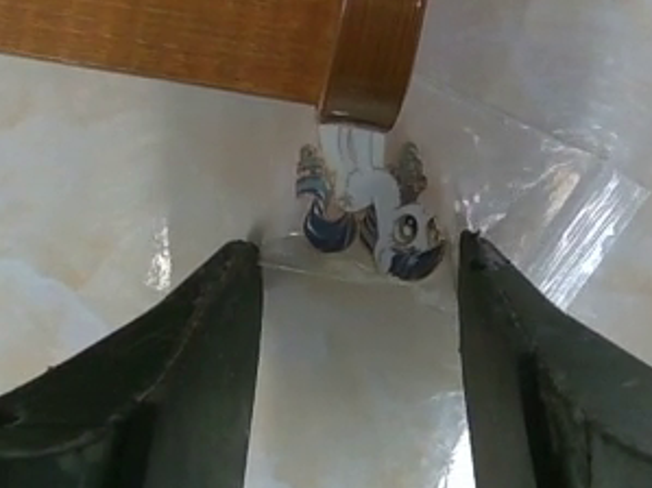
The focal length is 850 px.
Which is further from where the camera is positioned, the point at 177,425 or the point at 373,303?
the point at 373,303

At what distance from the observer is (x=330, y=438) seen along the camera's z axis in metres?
0.163

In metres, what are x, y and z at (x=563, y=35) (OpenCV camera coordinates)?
(0.041, -0.036, 0.143)

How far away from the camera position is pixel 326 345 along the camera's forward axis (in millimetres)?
158

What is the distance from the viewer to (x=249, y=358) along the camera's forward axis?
13.1cm

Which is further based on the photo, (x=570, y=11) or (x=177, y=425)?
(x=570, y=11)

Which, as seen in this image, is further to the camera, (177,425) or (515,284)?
(515,284)

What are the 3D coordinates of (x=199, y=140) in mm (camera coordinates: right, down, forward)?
(-22, -18, 148)

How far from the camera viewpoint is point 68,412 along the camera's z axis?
7.7cm

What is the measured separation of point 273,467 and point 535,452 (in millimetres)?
93

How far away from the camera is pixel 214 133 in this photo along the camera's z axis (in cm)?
14.8

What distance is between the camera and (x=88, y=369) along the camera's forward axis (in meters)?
0.091

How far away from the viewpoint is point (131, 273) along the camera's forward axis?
6.07 inches

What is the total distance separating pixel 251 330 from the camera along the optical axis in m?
0.133

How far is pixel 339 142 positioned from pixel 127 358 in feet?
0.215

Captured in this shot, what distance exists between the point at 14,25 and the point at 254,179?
4.9cm

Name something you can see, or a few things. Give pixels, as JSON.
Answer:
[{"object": "small clear wrapper", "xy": [363, 210]}]
